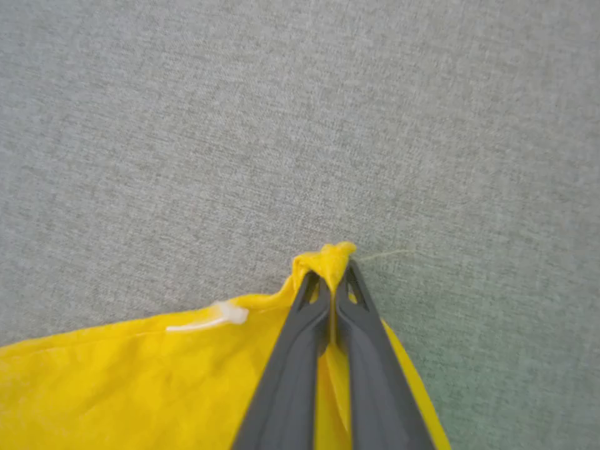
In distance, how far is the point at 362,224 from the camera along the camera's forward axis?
0.110 m

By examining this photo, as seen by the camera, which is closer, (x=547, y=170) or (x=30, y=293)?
(x=547, y=170)

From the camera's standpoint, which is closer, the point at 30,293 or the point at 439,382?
the point at 439,382

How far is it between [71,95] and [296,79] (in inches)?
3.72

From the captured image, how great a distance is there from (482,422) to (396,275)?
0.057 m

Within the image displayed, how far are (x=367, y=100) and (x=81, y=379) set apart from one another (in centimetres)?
14.4

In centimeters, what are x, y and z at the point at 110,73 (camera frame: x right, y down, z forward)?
(-7.8, -6.3, 13.4)

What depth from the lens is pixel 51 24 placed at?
0.142 meters

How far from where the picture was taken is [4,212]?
133 millimetres

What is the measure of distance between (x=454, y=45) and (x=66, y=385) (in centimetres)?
19.3

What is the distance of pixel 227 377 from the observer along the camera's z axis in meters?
0.108

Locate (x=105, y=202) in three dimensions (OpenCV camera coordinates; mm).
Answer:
(-74, -9, 126)

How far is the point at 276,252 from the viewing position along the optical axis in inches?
4.45

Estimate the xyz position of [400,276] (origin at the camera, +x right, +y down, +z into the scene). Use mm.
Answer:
(35, 18, 106)

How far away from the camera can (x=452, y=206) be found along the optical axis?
0.107m

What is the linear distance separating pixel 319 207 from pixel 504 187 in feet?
0.224

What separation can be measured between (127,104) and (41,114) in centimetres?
3.9

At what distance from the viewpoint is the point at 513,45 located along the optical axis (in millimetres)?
114

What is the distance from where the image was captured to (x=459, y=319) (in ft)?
0.333

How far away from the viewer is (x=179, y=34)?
13.2 centimetres
